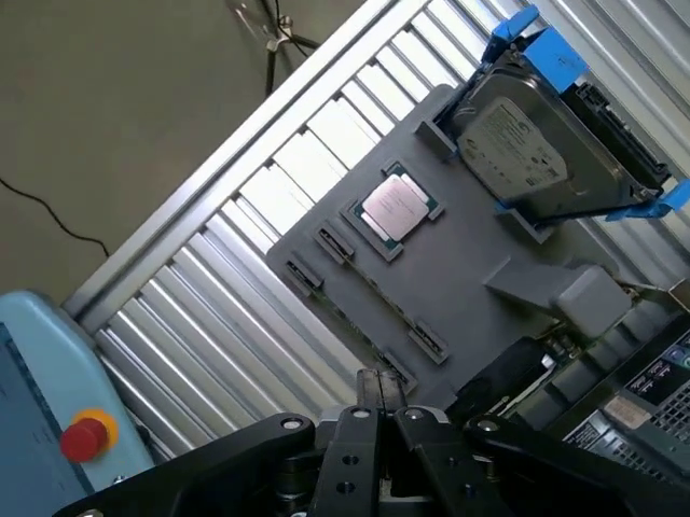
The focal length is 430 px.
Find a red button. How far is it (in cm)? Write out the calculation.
Pixel: (84, 438)
Edges: (84, 418), (84, 461)
Size in the image = 461 − 418 = 43 px
True size ≈ 3.0 cm
Depth = focal length × true size ÷ size in the image = 430 × 3.0 ÷ 43 = 30.0 cm
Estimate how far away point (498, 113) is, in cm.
24.0
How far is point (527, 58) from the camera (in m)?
0.189
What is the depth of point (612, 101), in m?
0.353
